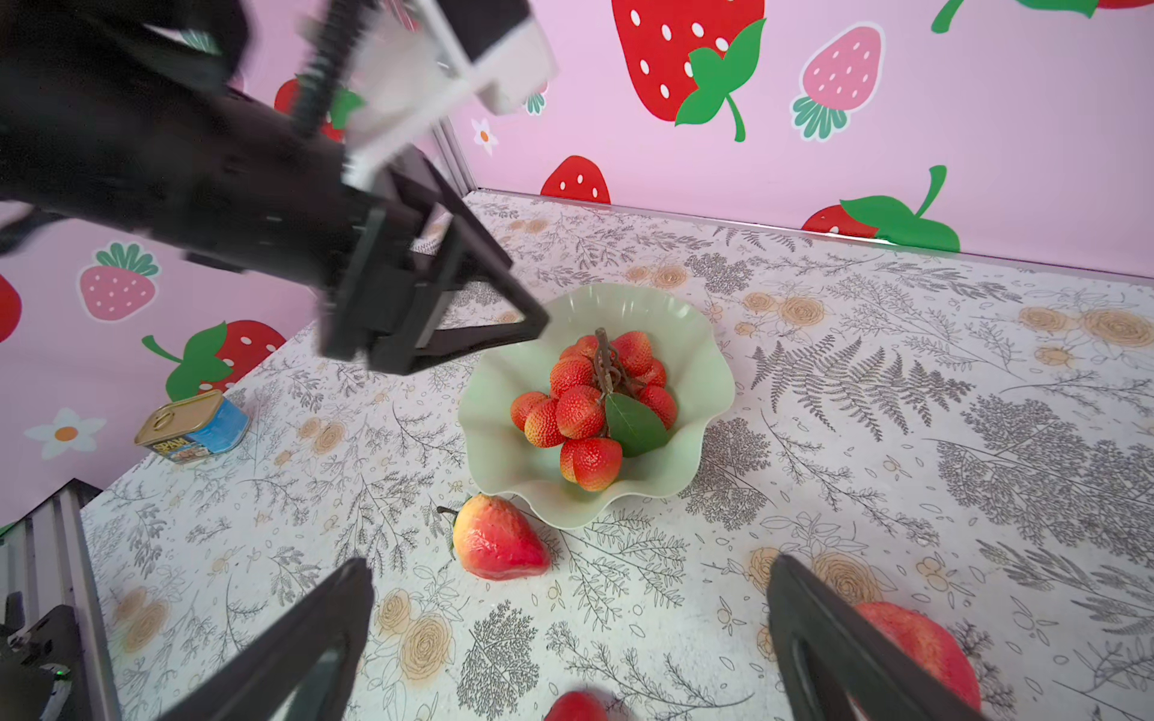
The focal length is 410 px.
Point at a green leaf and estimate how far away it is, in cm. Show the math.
Pixel: (633, 423)
Edges: (610, 394), (651, 450)
Size in pixels = sqrt((651 - 610)**2 + (450 - 394)**2) = 69 px
Physical size ~ 5.1 cm
Depth = focal length * physical size / size in pixels = 410 * 5.1 / 69 = 30.3 cm
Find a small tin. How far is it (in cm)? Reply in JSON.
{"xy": [195, 429], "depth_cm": 46.3}
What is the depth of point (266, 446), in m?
0.48
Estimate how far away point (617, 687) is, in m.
0.25
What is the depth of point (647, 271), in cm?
50.8
